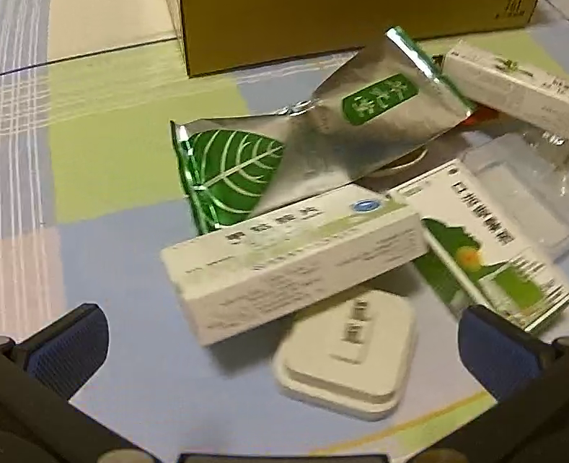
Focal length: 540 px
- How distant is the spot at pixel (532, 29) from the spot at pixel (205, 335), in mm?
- Approximately 440 mm
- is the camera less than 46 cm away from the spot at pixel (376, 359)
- Yes
